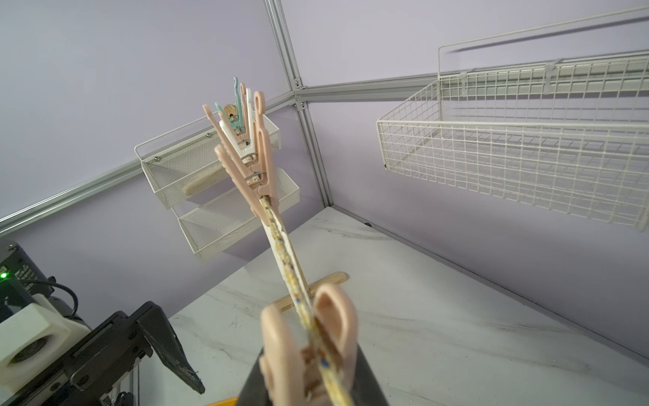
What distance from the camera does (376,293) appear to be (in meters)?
0.61

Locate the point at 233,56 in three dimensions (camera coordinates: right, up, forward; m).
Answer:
(-0.252, 0.376, 0.685)

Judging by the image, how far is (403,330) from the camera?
52.2 cm

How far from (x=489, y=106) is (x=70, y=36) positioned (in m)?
0.81

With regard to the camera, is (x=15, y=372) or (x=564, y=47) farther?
(x=564, y=47)

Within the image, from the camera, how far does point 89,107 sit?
53.5 centimetres

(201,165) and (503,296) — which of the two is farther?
(201,165)

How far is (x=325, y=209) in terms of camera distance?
95.8 cm

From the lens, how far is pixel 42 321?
0.479 ft

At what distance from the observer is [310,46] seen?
2.226 feet

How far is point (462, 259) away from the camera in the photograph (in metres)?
0.62

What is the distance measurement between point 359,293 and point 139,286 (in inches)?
24.30

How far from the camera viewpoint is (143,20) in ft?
1.82

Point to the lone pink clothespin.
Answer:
[307,355]

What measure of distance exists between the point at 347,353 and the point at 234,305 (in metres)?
0.71

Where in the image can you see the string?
(287, 257)

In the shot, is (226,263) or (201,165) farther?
(226,263)

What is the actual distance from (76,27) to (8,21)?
0.10 m

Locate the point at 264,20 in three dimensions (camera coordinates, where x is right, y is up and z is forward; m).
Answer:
(-0.172, 0.480, 0.707)
